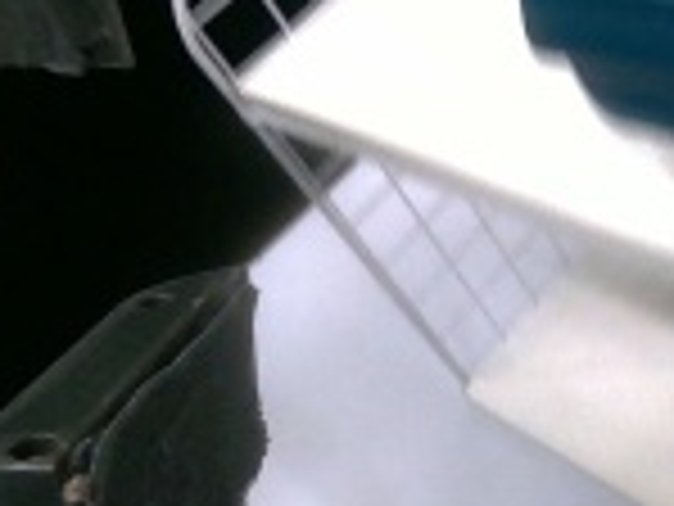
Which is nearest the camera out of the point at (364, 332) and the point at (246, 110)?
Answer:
The point at (246, 110).
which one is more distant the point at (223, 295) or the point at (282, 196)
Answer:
The point at (282, 196).
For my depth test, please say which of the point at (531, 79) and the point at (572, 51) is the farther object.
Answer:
The point at (531, 79).
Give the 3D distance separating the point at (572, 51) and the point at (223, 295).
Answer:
~0.099 meters.
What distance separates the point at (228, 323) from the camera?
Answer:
~0.091 meters.
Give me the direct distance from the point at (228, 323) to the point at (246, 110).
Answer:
~0.281 meters.
